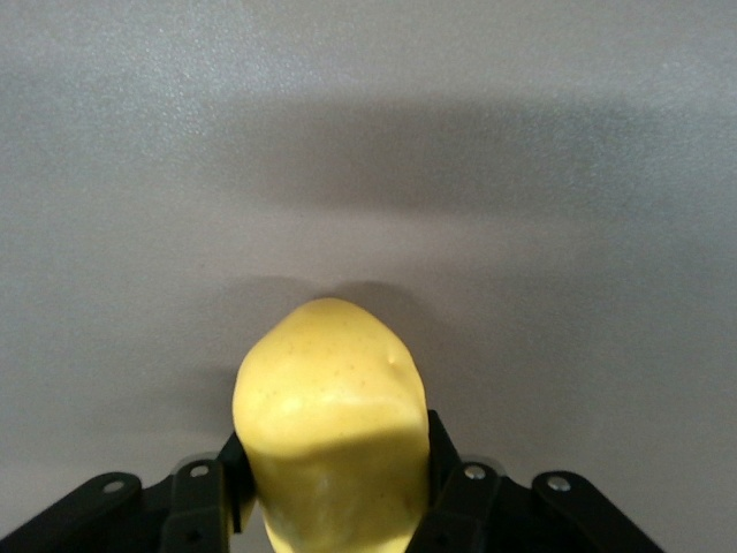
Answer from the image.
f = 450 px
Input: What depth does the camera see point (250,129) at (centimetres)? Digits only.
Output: 12.7
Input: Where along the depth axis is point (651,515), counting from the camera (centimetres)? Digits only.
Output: 17.1
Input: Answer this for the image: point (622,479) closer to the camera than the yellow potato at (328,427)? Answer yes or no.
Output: No.
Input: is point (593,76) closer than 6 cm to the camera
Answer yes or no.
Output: No.
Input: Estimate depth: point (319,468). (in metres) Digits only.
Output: 0.115
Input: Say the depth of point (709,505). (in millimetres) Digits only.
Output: 169
